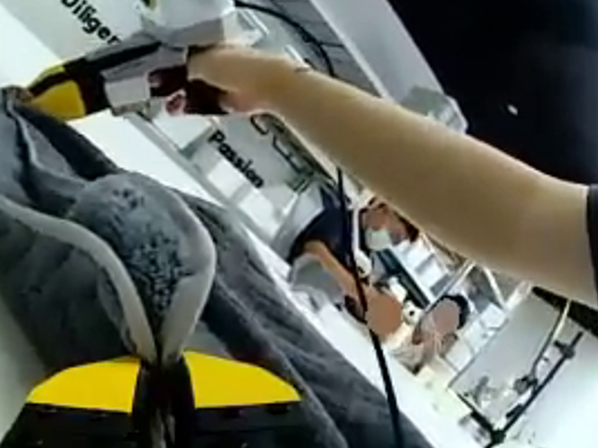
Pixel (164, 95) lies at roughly 14in from the camera.
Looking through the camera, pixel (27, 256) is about 6in away.
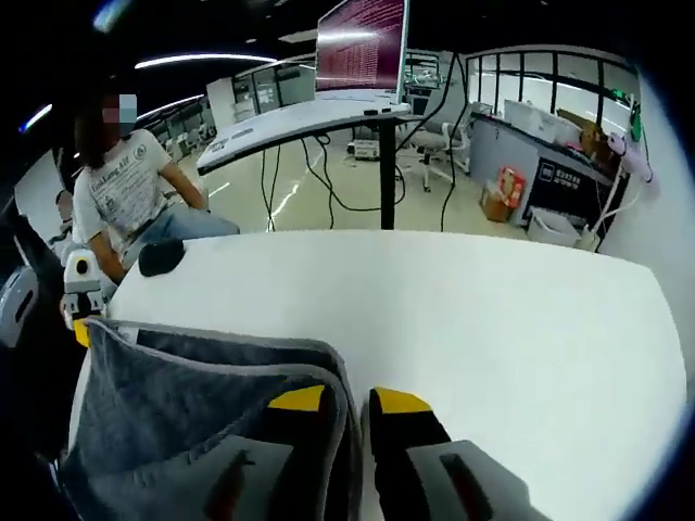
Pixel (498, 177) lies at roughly 54in from the camera.
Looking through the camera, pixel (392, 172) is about 18in away.
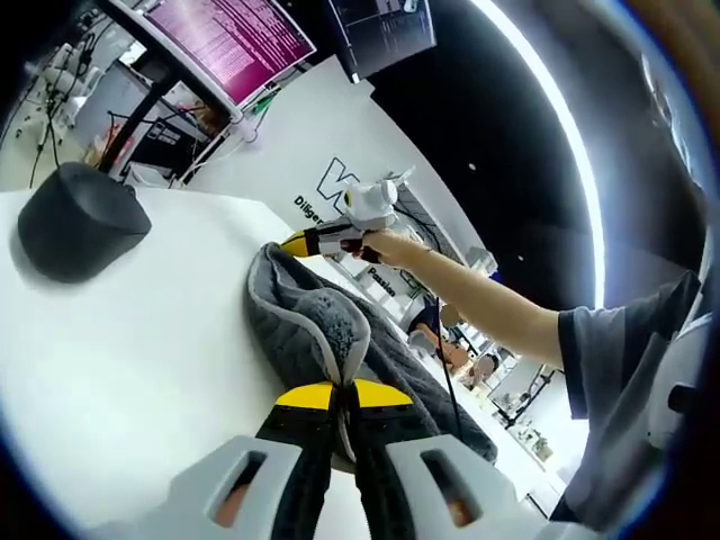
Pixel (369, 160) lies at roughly 105in from the camera.
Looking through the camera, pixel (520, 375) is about 159in away.
